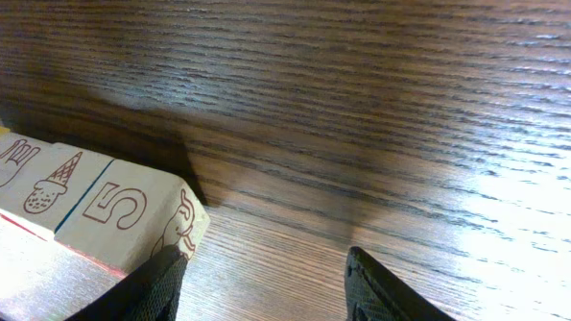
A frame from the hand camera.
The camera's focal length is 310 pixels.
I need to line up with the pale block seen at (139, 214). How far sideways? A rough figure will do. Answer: That's 4cm to the left.
